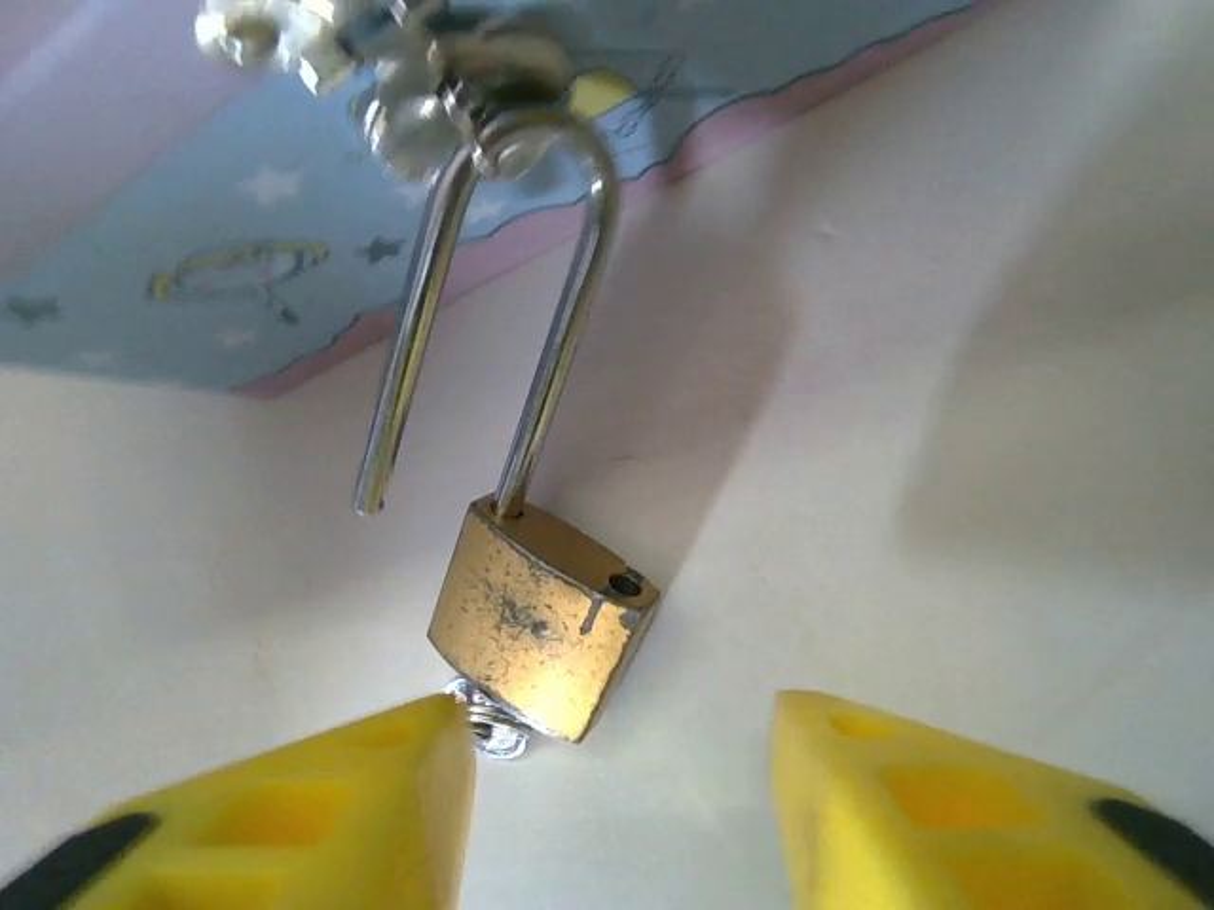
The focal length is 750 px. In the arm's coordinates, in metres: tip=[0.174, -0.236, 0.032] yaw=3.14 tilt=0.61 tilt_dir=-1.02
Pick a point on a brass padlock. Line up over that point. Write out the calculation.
Brass padlock: pixel (541, 636)
Spot straight below the gripper: (670, 687)
Offset right in the image ≈ -0.015 m
Offset up in the image ≈ 0.010 m
Image right, in the arm's axes = (cos(yaw), sin(yaw)) = (cos(3.14), sin(3.14)) = (-1.000, 0.002)
Image up, in the arm's axes = (-sin(yaw), cos(yaw)) = (-0.002, -1.000)
Move = offset right × image right + offset up × image up = -0.015 × (-1.000, 0.002) + 0.010 × (-0.002, -1.000) = (0.015, -0.010) m
Goal = tip + move = (0.174, -0.236) + (0.015, -0.010) = (0.189, -0.246) m
Distance to move = √(0.015² + (-0.010)²) = 0.018 m
Lined up before moving (within 0.02 m)? 0.018 < 0.02, so yes
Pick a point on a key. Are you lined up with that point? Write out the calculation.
Key: pixel (490, 732)
Spot straight below the gripper: (670, 687)
Offset right in the image ≈ -0.032 m
Offset up in the image ≈ -0.009 m
Image right, in the arm's axes = (cos(yaw), sin(yaw)) = (cos(3.14), sin(3.14)) = (-1.000, 0.002)
Image up, in the arm's axes = (-sin(yaw), cos(yaw)) = (-0.002, -1.000)
Move = offset right × image right + offset up × image up = -0.032 × (-1.000, 0.002) + (-0.009) × (-0.002, -1.000) = (0.032, 0.009) m
Goal = tip + move = (0.174, -0.236) + (0.032, 0.009) = (0.206, -0.227) m
Distance to move = √(0.032² + 0.009²) = 0.033 m
Lined up (within 0.02 m)? 0.033 ≥ 0.02, so no
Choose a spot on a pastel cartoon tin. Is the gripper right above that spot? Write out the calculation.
Pastel cartoon tin: pixel (209, 245)
Spot straight below the gripper: (670, 687)
Offset right in the image ≈ -0.046 m
Offset up in the image ≈ 0.062 m
Image right, in the arm's axes = (cos(yaw), sin(yaw)) = (cos(3.14), sin(3.14)) = (-1.000, 0.002)
Image up, in the arm's axes = (-sin(yaw), cos(yaw)) = (-0.002, -1.000)
Move = offset right × image right + offset up × image up = -0.046 × (-1.000, 0.002) + 0.062 × (-0.002, -1.000) = (0.046, -0.062) m
Goal = tip + move = (0.174, -0.236) + (0.046, -0.062) = (0.220, -0.298) m
Distance to move = √(0.046² + (-0.062)²) = 0.077 m
Lined up (within 0.02 m)? 0.077 ≥ 0.02, so no
